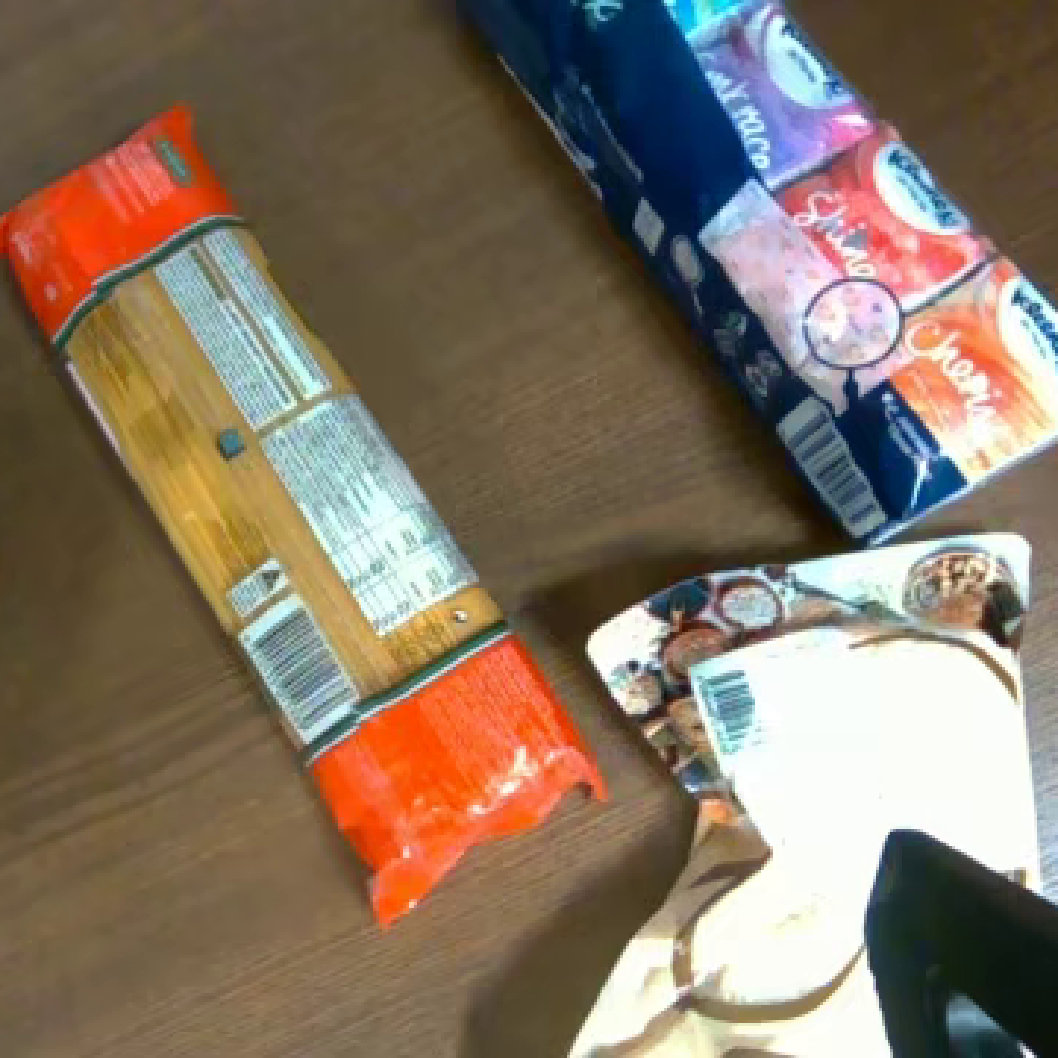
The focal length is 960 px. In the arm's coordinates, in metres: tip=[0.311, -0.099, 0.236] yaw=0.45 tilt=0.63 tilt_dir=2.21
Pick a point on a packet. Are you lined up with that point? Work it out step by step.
Packet: at (430, 733)
Going straight down, the gripper lands at: (490, 761)
Gap right in the picture ≈ -0.019 m
Gap up in the picture ≈ 0.009 m
Picture right, in the arm's axes = (cos(yaw), sin(yaw)) = (cos(0.45), sin(0.45)) = (0.900, 0.435)
Picture up, in the arm's axes = (-sin(yaw), cos(yaw)) = (-0.435, 0.900)
Move = gap right × picture right + gap up × picture up = -0.019 × (0.900, 0.435) + 0.009 × (-0.435, 0.900) = (-0.021, 0.000) m
Target = tip + move = (0.311, -0.099) + (-0.021, 0.000) = (0.290, -0.099) m
Length of the move = √((-0.021)² + 0.000²) = 0.021 m
Lined up (within 0.02 m)? 0.021 ≥ 0.02, so no
